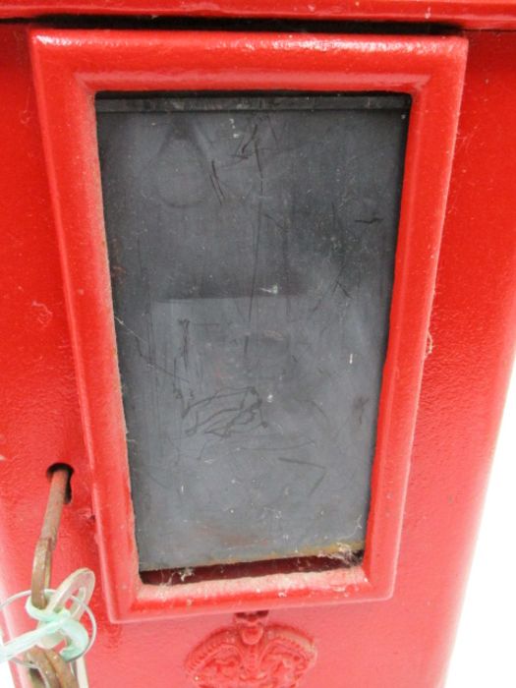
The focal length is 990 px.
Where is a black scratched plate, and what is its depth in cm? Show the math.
Position in the image: (251, 315)
Edge pixels: (247, 558), (255, 98)
Apparent span = √((255 - 247)² + (558 - 98)²) = 460 px
Actual span ≈ 14.6 cm
Depth = focal length × actual span / apparent span = 990 × 14.6 / 460 = 31.4 cm
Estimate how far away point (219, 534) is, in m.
0.349
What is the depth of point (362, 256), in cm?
31.3
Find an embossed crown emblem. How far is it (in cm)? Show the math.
Position in the image: (252, 656)
Edge pixels: (186, 662), (315, 650)
Apparent span = √((315 - 186)² + (662 - 650)²) = 130 px
Actual span ≈ 4.9 cm
Depth = focal length × actual span / apparent span = 990 × 4.9 / 130 = 37.3 cm
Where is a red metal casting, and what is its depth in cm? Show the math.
Position in the image: (90, 266)
Edge pixels: (238, 605), (243, 35)
Apparent span = √((243 - 238)² + (605 - 35)²) = 570 px
Actual span ≈ 16.6 cm
Depth = focal length × actual span / apparent span = 990 × 16.6 / 570 = 28.8 cm
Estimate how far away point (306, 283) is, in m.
0.314
